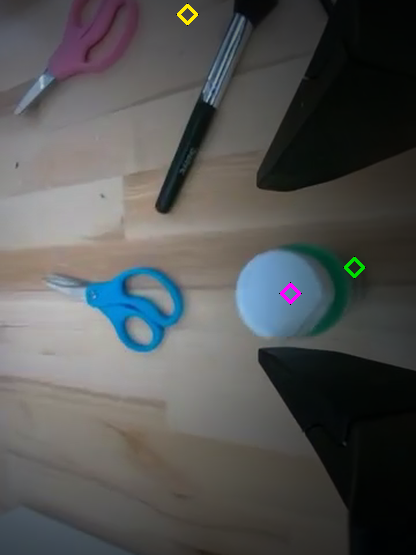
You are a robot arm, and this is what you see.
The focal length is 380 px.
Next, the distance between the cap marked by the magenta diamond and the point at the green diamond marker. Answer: 0.097 m
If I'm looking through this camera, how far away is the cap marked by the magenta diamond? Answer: 0.108 m
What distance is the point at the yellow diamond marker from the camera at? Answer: 0.235 m
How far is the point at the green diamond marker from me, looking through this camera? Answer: 0.190 m
